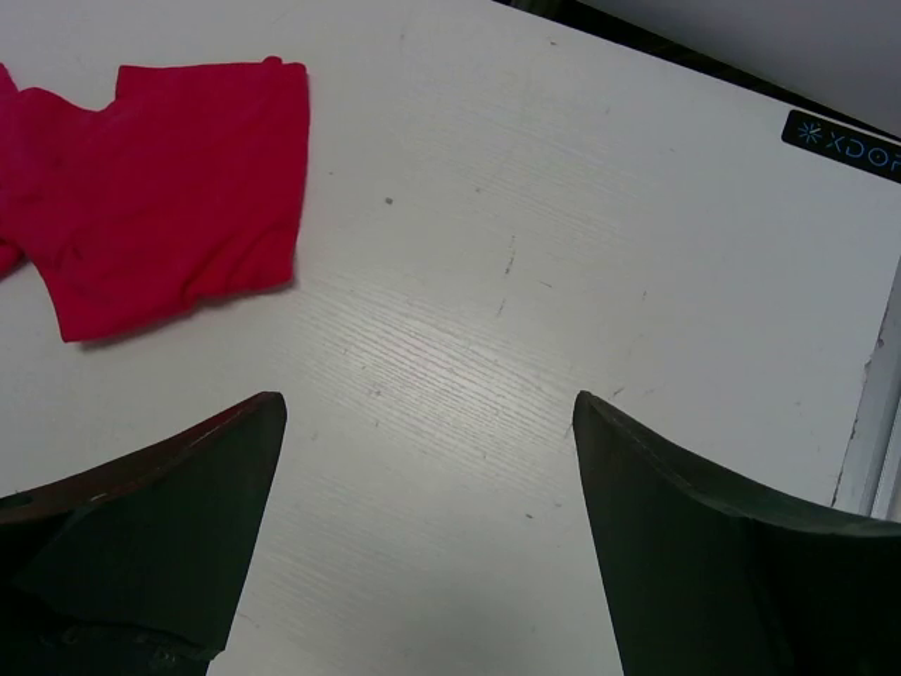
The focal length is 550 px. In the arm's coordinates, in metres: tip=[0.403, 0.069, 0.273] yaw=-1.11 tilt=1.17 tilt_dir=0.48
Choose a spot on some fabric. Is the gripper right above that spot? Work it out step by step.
Fabric: at (155, 203)
Spot straight below the gripper: (453, 469)
Offset right in the picture ≈ -0.241 m
Offset up in the picture ≈ 0.205 m
Picture right, in the arm's axes = (cos(yaw), sin(yaw)) = (cos(-1.11), sin(-1.11)) = (0.445, -0.896)
Picture up, in the arm's axes = (-sin(yaw), cos(yaw)) = (0.896, 0.445)
Move = offset right × picture right + offset up × picture up = -0.241 × (0.445, -0.896) + 0.205 × (0.896, 0.445) = (0.076, 0.307) m
New position = tip + move = (0.403, 0.069) + (0.076, 0.307) = (0.479, 0.376) m
Length of the move = √(0.076² + 0.307²) = 0.316 m
Lined up (within 0.02 m)? 0.316 ≥ 0.02, so no
